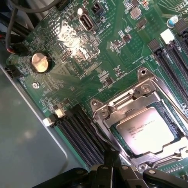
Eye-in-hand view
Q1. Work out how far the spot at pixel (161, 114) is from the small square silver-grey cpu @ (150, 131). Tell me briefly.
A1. It comes to 0.019 m.

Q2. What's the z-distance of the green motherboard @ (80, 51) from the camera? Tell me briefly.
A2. Depth: 0.150 m.

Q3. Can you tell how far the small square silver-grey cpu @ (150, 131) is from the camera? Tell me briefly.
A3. Around 0.142 m.

